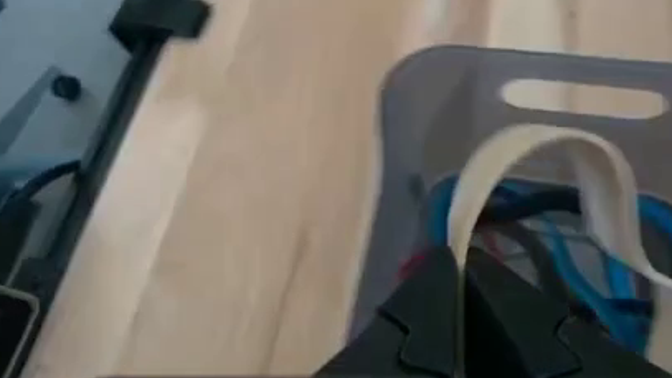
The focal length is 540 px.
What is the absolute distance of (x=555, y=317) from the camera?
7.0cm

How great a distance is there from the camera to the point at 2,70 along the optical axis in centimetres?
151.2

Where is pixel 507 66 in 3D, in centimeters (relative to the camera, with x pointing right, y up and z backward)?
(5.8, 4.2, -17.4)

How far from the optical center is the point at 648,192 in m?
0.209

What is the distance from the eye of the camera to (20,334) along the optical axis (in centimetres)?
24.9

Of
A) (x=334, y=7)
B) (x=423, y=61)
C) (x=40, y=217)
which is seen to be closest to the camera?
(x=423, y=61)

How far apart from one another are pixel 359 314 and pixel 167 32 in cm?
20.2

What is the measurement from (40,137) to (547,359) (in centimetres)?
150.9

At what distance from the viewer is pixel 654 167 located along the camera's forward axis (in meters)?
0.202

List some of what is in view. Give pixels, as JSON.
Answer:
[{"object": "tan rubber band", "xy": [619, 207]}]

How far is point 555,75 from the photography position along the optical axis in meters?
0.171

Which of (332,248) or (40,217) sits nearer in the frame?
(332,248)

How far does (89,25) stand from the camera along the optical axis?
1523mm

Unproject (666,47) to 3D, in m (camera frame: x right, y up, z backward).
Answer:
(0.166, 0.071, -0.246)

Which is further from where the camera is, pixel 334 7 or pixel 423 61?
pixel 334 7

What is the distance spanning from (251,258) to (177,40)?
147mm

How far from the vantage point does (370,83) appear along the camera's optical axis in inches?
10.83

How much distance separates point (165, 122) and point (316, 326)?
0.139 metres
